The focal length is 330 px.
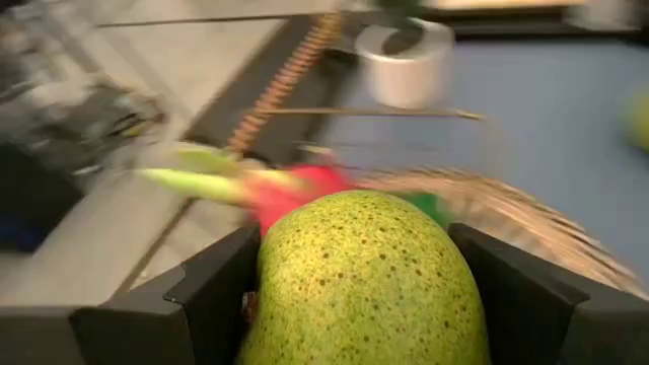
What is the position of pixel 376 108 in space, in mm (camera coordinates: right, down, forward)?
(68, -105, 449)

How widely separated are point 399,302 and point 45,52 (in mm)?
3358

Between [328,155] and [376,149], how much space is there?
2.47 inches

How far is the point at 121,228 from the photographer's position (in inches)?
66.81

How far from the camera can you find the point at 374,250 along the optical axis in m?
0.074

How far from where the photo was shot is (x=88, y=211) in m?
1.858

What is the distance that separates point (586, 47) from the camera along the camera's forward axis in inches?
15.89

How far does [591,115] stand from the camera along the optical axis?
34.5 centimetres

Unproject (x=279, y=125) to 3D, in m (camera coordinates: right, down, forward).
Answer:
(-0.070, -0.088, 0.479)

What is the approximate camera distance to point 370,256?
7.3 cm

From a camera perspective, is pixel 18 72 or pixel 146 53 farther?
pixel 146 53

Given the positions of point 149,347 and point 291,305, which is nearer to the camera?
point 149,347

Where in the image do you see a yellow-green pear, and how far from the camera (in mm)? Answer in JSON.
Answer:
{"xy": [363, 272], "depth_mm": 71}

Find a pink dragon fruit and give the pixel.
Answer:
[293, 194]

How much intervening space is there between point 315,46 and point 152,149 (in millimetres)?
1859

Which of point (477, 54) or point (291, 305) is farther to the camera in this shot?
point (477, 54)

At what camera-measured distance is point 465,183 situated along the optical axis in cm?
33.2

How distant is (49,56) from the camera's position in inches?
97.28

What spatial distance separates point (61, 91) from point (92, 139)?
0.611 metres
